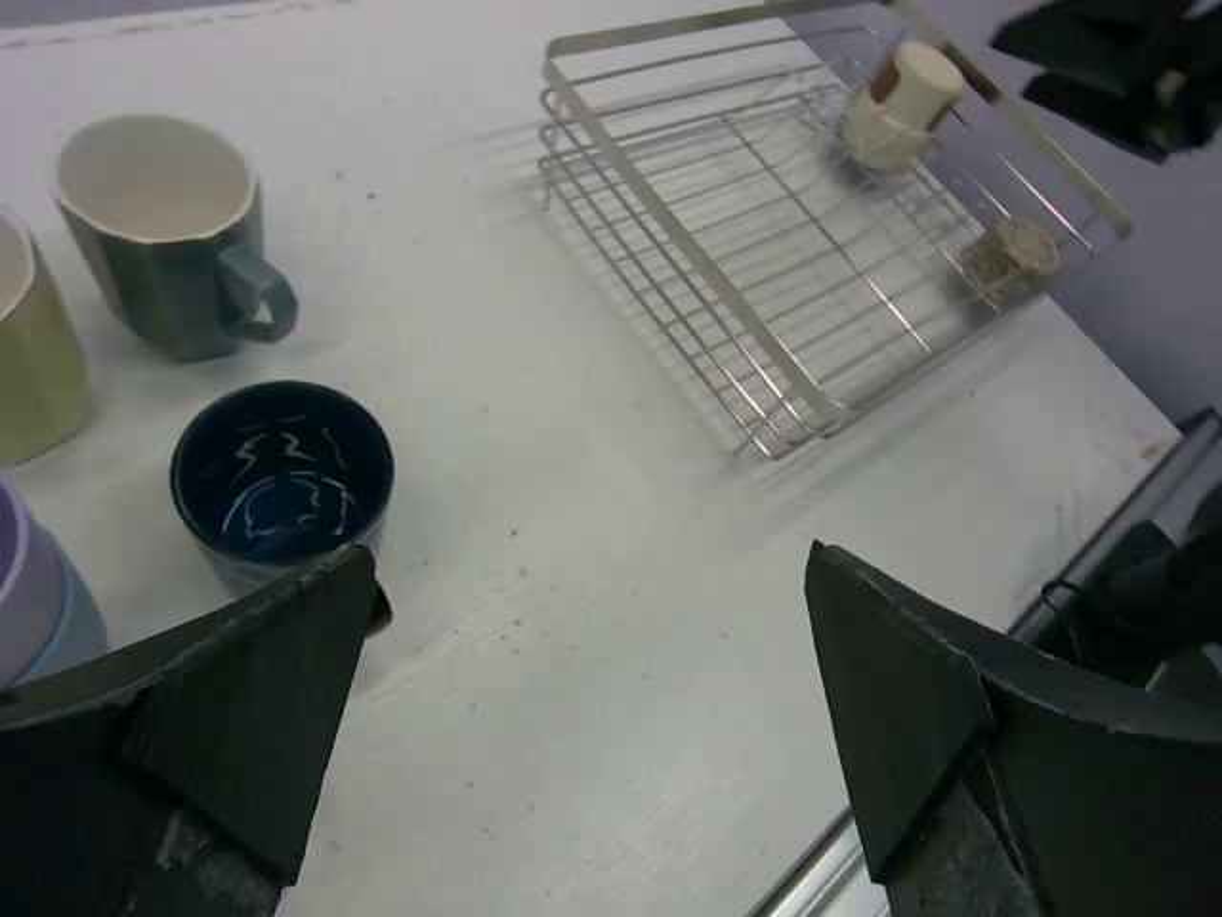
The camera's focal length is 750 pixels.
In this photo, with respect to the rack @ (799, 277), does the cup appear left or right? left
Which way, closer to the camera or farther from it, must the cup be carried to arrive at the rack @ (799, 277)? farther
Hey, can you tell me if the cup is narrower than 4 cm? Nope.
